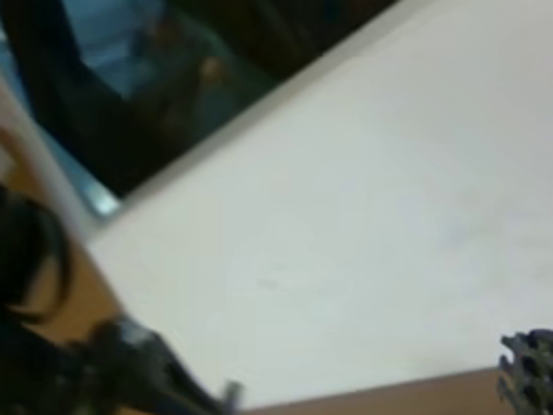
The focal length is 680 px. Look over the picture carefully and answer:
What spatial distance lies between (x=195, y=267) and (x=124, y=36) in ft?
1.23

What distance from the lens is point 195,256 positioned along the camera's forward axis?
999 millimetres

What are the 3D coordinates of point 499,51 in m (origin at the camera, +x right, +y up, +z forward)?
(0.193, 0.139, 0.639)

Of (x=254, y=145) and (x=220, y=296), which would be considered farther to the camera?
(x=220, y=296)

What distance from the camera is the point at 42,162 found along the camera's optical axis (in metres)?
1.16

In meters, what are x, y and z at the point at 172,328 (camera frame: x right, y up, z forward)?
(-0.171, -0.195, 1.108)

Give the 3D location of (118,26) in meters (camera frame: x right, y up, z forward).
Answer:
(-0.248, 0.285, 1.032)

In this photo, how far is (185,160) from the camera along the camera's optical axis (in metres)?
0.97

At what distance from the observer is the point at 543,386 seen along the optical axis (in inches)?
3.70

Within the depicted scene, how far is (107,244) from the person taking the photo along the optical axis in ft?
3.69

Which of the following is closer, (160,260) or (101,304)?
(160,260)

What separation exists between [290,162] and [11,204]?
1.468 feet

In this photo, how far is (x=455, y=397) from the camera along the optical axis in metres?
0.76

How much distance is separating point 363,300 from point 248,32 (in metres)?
0.38

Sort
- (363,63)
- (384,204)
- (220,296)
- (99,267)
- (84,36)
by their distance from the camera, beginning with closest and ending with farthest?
(363,63) < (384,204) < (220,296) < (84,36) < (99,267)

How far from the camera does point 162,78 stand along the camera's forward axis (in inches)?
40.57

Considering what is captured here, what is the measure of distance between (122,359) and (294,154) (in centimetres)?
45.9

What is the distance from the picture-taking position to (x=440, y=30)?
0.66m

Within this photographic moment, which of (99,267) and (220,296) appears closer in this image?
(220,296)

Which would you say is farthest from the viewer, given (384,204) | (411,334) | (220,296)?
(220,296)

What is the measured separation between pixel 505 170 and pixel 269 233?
1.030 ft

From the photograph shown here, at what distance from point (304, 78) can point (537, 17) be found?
0.26 meters

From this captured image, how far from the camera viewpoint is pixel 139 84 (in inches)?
41.76
